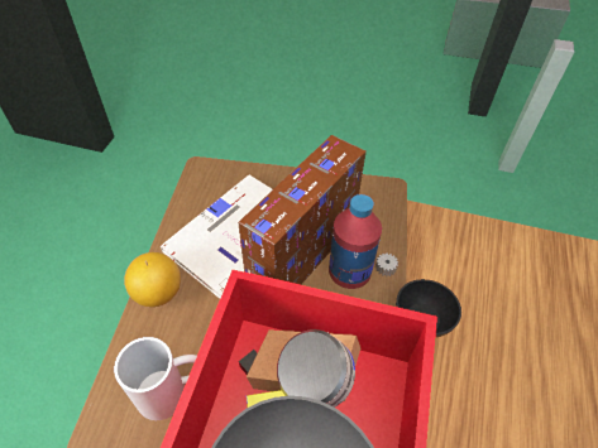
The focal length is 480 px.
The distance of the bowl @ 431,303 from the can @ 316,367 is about 27.1 centimetres.
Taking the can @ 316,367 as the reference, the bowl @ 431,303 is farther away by 20.2 centimetres.
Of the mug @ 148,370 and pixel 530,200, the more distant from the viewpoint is pixel 530,200.
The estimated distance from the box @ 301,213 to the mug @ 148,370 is 29.8 centimetres.
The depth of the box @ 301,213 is 62.6 centimetres.
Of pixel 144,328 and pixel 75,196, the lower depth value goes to pixel 144,328.
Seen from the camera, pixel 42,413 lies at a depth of 150.1 centimetres.
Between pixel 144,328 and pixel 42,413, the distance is 109.3 centimetres.
